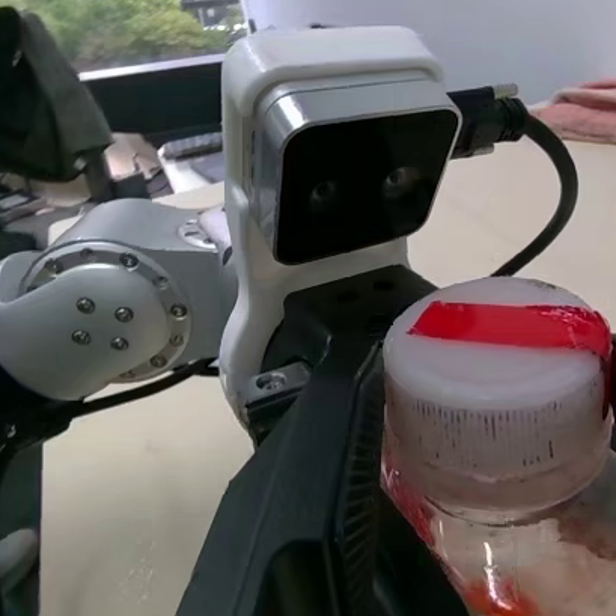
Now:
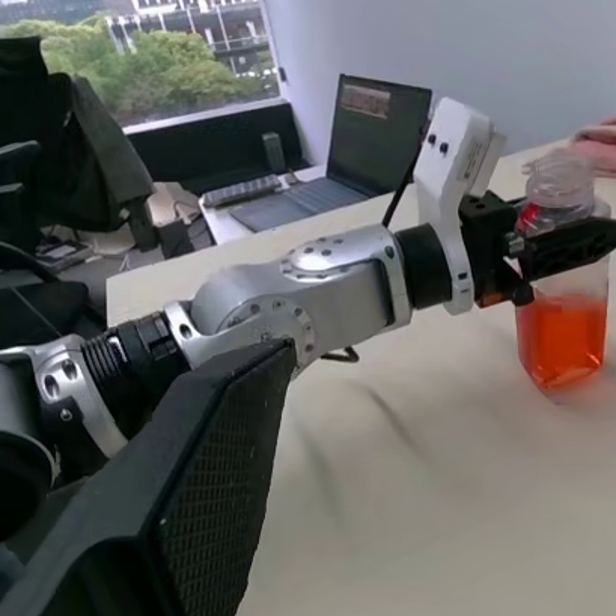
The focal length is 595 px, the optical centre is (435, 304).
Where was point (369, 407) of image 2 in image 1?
hidden
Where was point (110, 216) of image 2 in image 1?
[64, 165]
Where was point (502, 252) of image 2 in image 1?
moved
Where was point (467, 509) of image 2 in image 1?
hidden
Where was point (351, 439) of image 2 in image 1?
hidden
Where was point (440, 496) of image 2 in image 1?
hidden
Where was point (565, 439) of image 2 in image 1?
hidden
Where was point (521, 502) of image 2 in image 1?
hidden
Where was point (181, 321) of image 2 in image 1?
moved
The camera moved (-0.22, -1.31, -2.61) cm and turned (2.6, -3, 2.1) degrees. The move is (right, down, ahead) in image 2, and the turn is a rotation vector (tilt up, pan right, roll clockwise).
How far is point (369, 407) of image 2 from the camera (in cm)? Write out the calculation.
In image 1: hidden, so can't triangulate
Depth ≈ 43.1 cm
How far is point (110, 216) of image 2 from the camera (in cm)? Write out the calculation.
In image 1: (64, 165)
Lens distortion: small
With the camera's turn undone = (64, 165) rotated by (-2.6, 3, -2.1) degrees = (105, 209)
Shift in y = 209 − 216 = -7 px, too small to triangulate
Depth ≈ 163.3 cm
